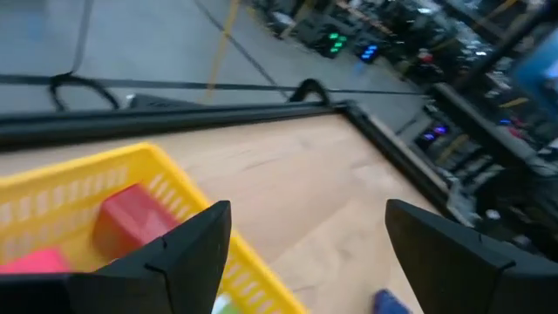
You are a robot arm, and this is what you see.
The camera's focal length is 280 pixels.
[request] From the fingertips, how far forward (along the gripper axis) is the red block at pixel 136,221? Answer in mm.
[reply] 38 millimetres
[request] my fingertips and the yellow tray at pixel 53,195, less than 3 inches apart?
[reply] Nope
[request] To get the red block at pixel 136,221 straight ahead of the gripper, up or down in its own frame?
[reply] Down
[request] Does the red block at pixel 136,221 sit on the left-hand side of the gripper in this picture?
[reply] Yep
